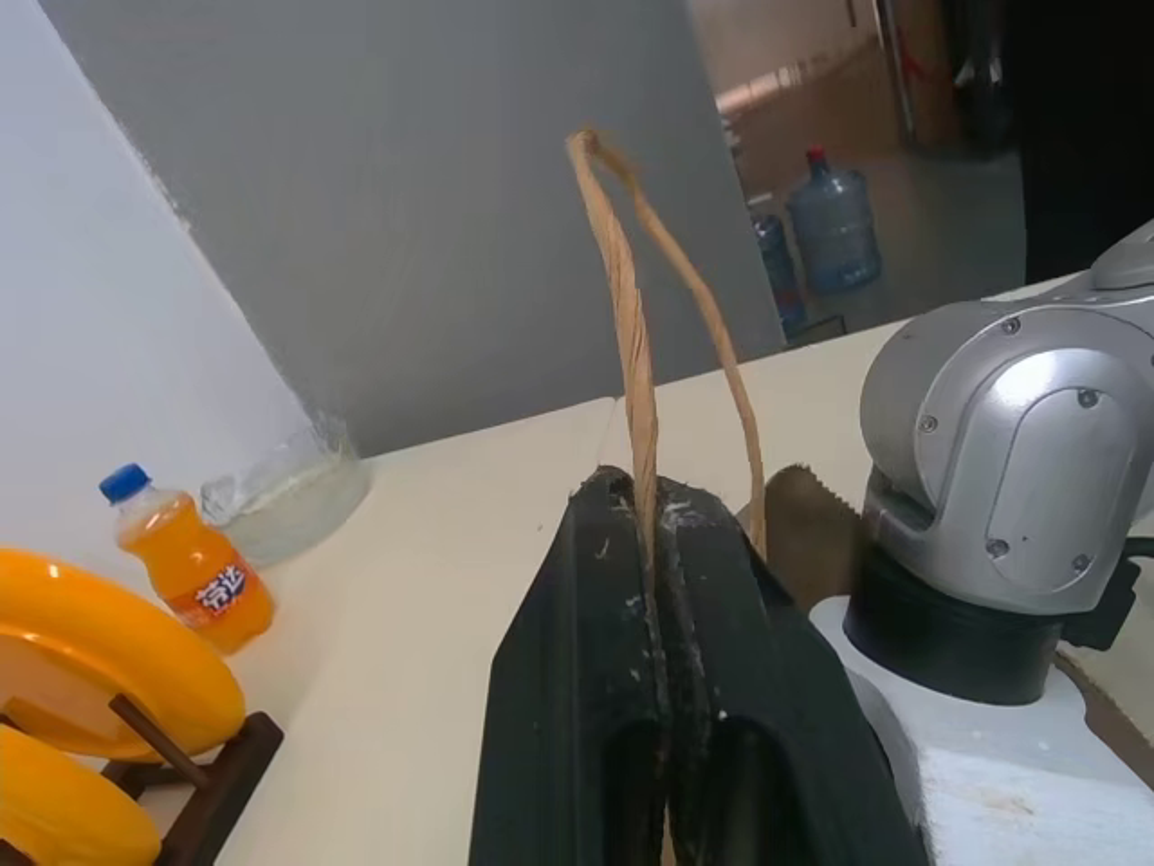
Give an estimate of the overall length of the bottle at <202, 578>. I need it in millimetres. Leave out the unit. -> 148
